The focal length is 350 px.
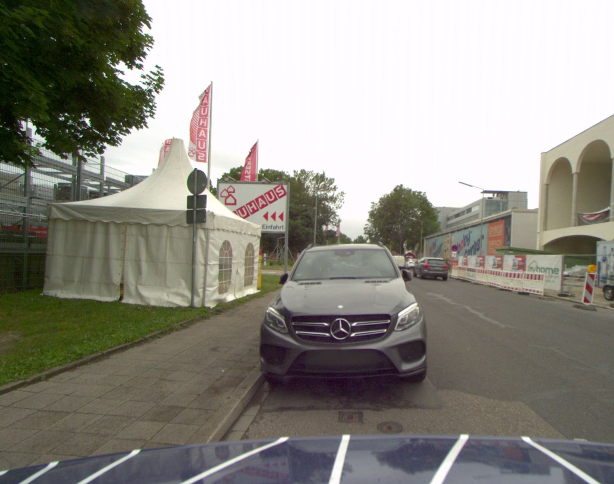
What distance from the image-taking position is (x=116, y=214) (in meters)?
9.03

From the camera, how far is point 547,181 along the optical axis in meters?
29.8

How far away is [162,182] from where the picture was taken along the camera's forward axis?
1017cm

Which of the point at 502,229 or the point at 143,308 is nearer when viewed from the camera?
the point at 143,308

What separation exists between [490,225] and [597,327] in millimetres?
38927

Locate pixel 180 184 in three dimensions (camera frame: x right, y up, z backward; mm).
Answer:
(-3416, 1558, -10348)

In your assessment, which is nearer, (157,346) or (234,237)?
(157,346)

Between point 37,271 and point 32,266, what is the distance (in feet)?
0.67

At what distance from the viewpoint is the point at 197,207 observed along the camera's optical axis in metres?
8.52

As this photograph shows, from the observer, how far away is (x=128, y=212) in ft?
29.6

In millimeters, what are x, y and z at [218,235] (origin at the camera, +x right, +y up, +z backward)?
(-2150, 132, -9236)

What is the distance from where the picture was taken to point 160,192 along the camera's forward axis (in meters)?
9.86

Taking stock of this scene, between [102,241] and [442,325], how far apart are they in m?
8.45

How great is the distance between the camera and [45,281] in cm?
1091

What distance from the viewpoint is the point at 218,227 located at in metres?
9.16

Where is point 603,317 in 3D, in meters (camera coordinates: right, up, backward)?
(9.28, -2.35, -9.79)

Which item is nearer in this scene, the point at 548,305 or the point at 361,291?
the point at 361,291

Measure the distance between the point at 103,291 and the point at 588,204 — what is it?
36.9 meters

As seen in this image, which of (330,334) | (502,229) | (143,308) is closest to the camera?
(330,334)

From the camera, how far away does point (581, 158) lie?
25.2 m

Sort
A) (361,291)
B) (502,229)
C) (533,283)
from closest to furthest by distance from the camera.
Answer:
(361,291)
(533,283)
(502,229)

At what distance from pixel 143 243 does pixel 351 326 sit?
7.00 m

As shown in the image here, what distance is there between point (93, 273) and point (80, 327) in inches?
107
